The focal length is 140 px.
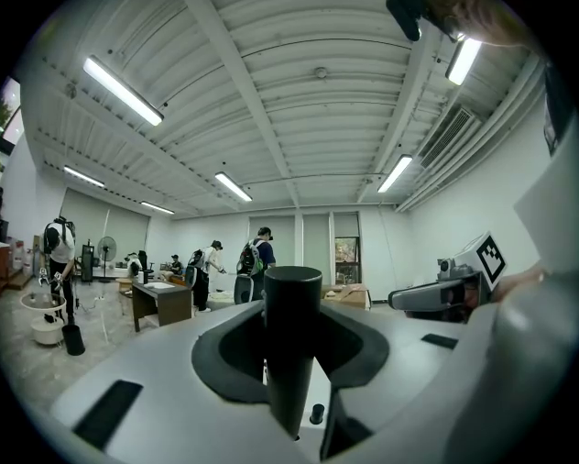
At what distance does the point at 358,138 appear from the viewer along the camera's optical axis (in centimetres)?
169.9

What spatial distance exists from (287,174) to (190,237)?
415.8cm

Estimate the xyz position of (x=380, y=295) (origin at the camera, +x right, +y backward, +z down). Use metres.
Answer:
(2.405, -3.063, 1.671)

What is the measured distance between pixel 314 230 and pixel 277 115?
3047 mm

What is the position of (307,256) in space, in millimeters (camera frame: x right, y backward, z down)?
(509, -3867, 694)

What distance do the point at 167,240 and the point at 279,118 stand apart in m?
5.31

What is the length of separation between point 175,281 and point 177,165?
361.2 centimetres

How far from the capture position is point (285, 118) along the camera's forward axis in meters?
1.47

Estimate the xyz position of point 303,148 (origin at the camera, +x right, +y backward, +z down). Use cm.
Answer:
(23.0, -198.7, -133.4)

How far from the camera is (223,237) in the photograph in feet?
13.75

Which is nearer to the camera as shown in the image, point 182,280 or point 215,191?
point 215,191

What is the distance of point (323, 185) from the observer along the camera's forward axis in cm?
308.6

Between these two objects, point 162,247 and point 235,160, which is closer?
point 235,160

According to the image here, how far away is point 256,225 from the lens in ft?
14.01

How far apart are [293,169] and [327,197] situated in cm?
151.5

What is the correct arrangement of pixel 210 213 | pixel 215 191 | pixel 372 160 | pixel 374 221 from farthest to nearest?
pixel 210 213, pixel 374 221, pixel 215 191, pixel 372 160

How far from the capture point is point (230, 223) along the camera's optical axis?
4277 millimetres

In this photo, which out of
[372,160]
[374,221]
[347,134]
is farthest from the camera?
[374,221]

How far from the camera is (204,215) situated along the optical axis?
14.428ft

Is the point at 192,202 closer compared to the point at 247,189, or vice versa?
the point at 247,189

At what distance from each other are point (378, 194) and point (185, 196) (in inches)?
214.38

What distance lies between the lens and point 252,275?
66.40 inches

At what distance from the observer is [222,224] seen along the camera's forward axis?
4293mm
